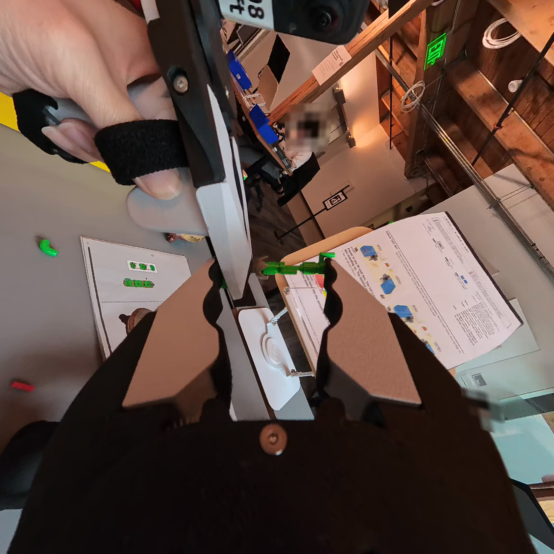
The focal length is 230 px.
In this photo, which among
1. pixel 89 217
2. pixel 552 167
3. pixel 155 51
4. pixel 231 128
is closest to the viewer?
pixel 155 51

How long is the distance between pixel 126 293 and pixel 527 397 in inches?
202.97

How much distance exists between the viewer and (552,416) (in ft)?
10.082

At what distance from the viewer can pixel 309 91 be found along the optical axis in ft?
9.895

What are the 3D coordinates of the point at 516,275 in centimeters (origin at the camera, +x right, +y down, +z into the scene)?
(352.9, -1.5, 341.8)

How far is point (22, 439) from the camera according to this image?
17.3cm

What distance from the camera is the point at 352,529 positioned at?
3.9 centimetres

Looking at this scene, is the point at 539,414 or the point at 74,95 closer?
the point at 74,95

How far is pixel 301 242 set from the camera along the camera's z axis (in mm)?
4682

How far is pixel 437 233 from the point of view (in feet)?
1.626

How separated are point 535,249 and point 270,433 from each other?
462.3 centimetres

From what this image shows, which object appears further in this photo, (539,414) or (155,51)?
(539,414)

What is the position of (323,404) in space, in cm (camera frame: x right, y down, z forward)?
(1.2, 3.3, 6.0)

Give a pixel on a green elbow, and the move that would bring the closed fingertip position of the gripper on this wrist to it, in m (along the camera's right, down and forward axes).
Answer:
(48,248), offset (-0.263, -0.020, 0.115)

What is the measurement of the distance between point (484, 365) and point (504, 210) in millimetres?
2320

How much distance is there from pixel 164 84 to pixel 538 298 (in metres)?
4.970

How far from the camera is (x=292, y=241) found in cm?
414.3

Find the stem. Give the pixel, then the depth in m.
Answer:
(295, 267), 0.137 m

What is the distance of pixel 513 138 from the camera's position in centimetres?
308.3
